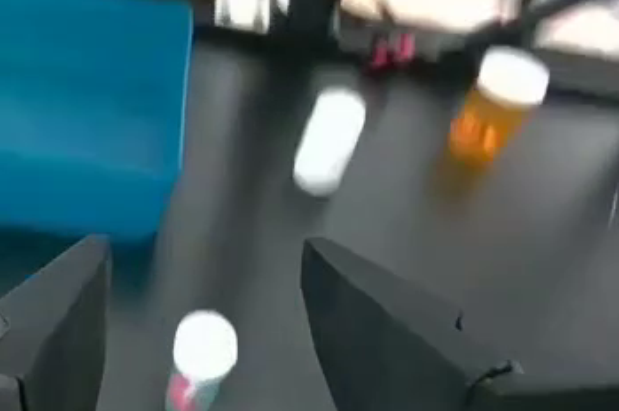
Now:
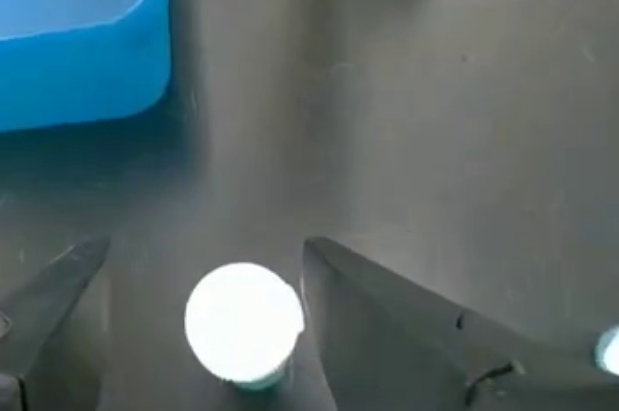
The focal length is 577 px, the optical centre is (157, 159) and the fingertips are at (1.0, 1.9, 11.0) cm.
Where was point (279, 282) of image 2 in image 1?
[230, 329]
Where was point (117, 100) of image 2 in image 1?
[125, 225]
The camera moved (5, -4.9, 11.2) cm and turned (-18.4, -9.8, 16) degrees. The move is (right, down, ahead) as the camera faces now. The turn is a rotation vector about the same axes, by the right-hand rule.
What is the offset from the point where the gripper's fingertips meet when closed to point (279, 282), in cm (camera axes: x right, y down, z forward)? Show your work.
Match in image 1: (230, 329)
Lens distortion: small
Without the rotation = (230, 329) rotated by (18.4, 9.8, -16) degrees = (348, 103)
Parallax in y = 103 - 282 = -179 px
Pixels from centre = 103 - 159 = -56 px
Depth = (focal length · move down - pixels from centre · move ahead) / parallax = (577 · (-4.9) - (-56) · 11.2) / (-179) = (-2827.3 - (-627.2)) / (-179) = -2200.1 / (-179) = 12.3 cm
Right of the camera = (x - centre x) · depth / focal length = (279 - 157) · 12.3 / 577 = 2.6 cm
Down from the camera = (y - centre y) · depth / focal length = (282 - 159) · 12.3 / 577 = 2.6 cm
From the fingertips = (right, down, depth) - fingertips = (2.6, 2.6, 12.3) - (1.0, 1.9, 11.0) = (1.6, 0.7, 1.3) cm
Between the fingers? maybe
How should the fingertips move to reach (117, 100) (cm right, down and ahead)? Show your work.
Match in image 1: (125, 225)
Lens distortion: small
Without the rotation = (125, 225) rotated by (18.4, 9.8, -16) degrees = (217, 32)
Parallax in x = 217 - 117 = 100 px
Pixels from centre = 217 - 157 = 60 px
Depth = (focal length · move right - pixels from centre · move ahead) / parallax = (577 · 5 - 60 · 11.2) / 100 = (2885 - 672) / 100 = 2213 / 100 = 22.1 cm
Right of the camera = (x - centre x) · depth / focal length = (117 - 157) · 22.1 / 577 = -1.5 cm
Down from the camera = (y - centre y) · depth / focal length = (100 - 159) · 22.1 / 577 = -2.3 cm
From the fingertips = (right, down, depth) - fingertips = (-1.5, -2.3, 22.1) - (1.0, 1.9, 11.0) = (-2.5, -4.2, 11.1) cm
Between the fingers? no
